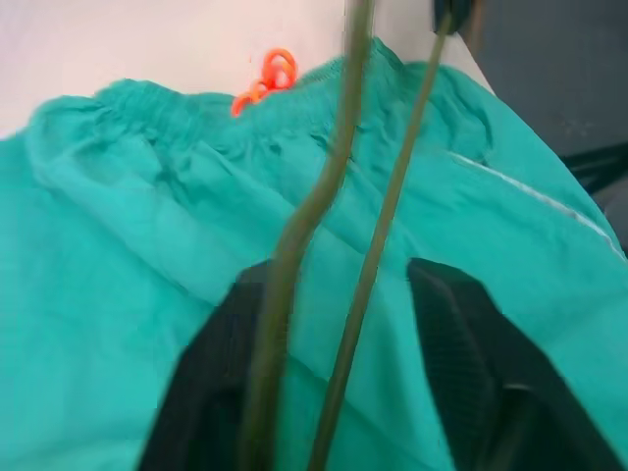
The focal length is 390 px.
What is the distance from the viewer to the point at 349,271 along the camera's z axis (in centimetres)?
15.6

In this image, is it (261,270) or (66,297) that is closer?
(261,270)

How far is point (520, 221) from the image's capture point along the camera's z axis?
176mm

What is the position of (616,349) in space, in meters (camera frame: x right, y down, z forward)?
(0.102, 0.038, 0.128)

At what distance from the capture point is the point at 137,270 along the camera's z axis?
0.600 feet

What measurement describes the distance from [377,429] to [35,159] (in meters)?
0.213

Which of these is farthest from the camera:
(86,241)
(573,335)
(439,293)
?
(86,241)

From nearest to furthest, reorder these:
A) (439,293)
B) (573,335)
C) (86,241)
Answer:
(439,293)
(573,335)
(86,241)

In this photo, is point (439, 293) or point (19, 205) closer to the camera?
point (439, 293)

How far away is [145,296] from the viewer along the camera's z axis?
17.5 cm

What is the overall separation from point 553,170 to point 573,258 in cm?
5.1

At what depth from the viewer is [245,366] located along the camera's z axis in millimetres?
64

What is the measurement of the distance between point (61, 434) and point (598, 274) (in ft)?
0.738

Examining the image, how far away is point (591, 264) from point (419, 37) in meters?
0.183

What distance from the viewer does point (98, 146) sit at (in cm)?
21.7

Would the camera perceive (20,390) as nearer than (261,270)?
No

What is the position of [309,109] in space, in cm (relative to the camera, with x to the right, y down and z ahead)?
(-0.2, -7.0, 21.3)

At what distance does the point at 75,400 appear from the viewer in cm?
15.8

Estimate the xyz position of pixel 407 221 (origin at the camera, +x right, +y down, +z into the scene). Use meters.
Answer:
(0.044, -0.007, 0.180)

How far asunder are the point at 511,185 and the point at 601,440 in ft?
0.484

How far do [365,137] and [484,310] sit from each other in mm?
141

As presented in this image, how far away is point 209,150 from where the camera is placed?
0.200m

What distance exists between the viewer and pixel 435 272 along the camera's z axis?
0.299 feet
